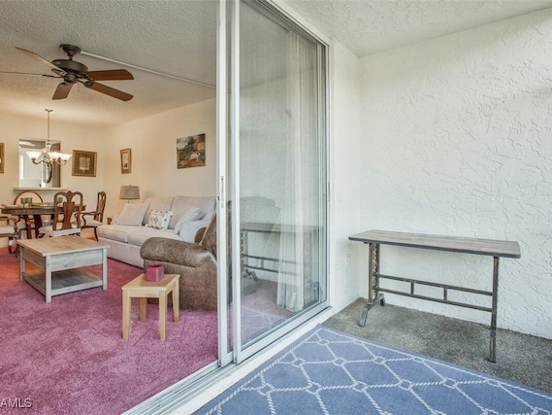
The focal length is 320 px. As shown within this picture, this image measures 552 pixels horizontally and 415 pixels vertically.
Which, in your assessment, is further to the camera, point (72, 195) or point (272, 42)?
point (72, 195)

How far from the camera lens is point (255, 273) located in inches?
84.0

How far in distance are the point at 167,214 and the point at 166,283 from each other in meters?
2.67

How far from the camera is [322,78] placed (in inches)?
108

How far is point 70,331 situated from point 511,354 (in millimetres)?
3120

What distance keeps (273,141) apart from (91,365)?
1.84m

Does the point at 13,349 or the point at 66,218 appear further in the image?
the point at 66,218

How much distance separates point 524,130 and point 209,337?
2792 mm

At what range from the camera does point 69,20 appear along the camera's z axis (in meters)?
2.65

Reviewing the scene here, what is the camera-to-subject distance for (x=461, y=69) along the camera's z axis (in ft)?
8.65

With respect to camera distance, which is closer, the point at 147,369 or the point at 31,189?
the point at 147,369

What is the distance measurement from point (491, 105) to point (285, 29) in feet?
5.63

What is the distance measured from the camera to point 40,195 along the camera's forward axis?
621cm

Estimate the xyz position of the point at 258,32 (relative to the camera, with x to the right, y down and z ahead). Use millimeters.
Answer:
(-116, -1160, 2119)

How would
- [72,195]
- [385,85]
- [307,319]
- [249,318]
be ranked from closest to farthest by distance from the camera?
[249,318] → [307,319] → [385,85] → [72,195]

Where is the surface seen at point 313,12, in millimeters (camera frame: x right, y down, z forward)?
(276, -1425, 2332)

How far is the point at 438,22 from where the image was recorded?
2.49m

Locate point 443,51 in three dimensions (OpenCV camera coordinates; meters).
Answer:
(1.42, -1.32, 2.71)

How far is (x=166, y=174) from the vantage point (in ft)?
18.3

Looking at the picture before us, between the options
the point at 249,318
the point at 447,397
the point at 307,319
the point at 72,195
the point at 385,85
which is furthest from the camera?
the point at 72,195

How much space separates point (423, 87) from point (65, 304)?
377 cm

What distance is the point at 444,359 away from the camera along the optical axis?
207 centimetres

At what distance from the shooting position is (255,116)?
2.11m
